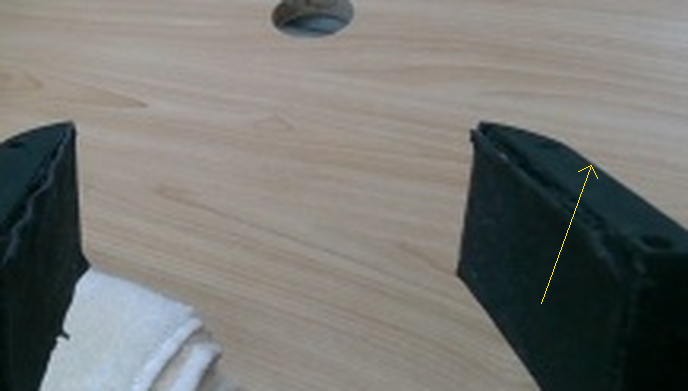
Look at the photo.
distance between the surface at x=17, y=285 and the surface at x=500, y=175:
0.06 metres
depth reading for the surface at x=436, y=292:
0.28 metres
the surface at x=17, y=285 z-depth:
0.07 metres
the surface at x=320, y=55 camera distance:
0.38 metres
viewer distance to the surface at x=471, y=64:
0.37 metres
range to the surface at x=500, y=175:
0.10 metres
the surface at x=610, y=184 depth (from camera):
0.09 metres
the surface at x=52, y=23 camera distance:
0.42 metres
